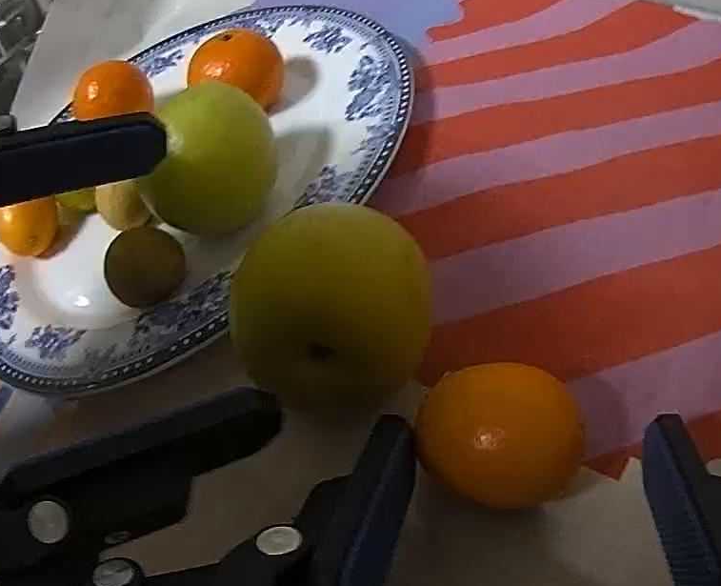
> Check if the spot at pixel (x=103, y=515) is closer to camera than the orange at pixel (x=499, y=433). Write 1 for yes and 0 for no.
1
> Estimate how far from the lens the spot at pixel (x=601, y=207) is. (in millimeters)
162
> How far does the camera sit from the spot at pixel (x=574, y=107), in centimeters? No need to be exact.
19
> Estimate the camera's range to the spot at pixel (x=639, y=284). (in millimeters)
144
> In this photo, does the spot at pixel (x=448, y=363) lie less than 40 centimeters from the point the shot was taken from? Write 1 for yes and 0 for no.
1
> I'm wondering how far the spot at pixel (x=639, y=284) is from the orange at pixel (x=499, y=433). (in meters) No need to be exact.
0.07
